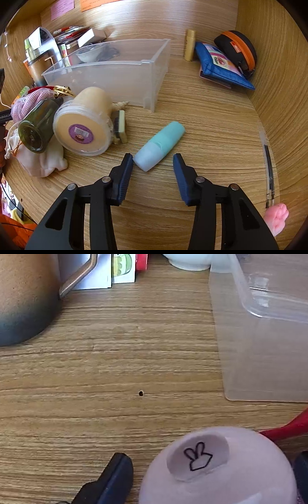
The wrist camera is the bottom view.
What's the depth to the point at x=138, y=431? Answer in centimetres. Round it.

15 cm

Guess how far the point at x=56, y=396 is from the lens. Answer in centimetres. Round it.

16 cm

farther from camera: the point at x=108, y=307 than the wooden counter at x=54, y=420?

yes

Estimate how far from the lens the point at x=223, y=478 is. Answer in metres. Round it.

0.08 m

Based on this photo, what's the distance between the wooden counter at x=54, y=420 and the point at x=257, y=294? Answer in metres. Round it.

0.23 m

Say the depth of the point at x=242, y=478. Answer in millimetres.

77 mm

